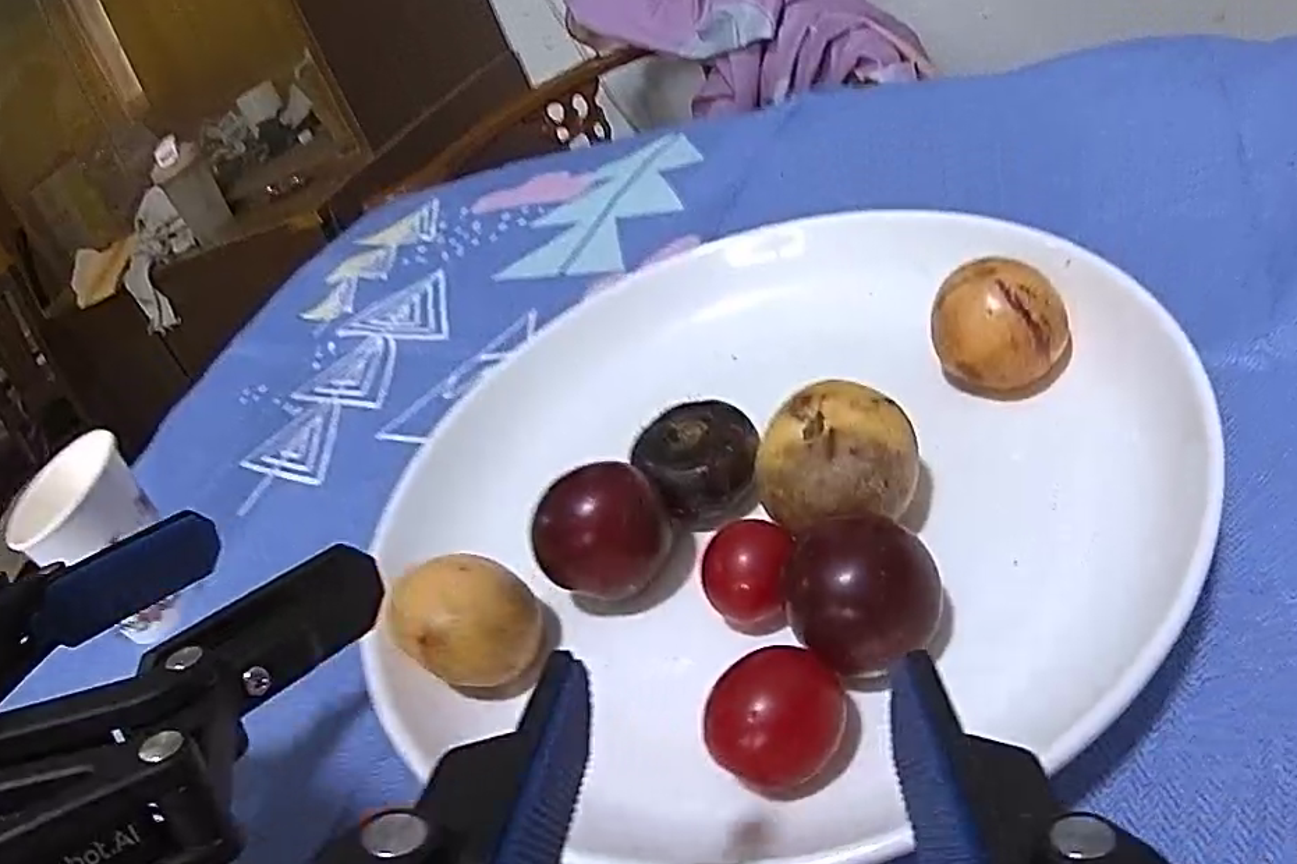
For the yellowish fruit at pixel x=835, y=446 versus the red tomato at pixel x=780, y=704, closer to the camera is the red tomato.
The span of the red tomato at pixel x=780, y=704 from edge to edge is 1.2 in.
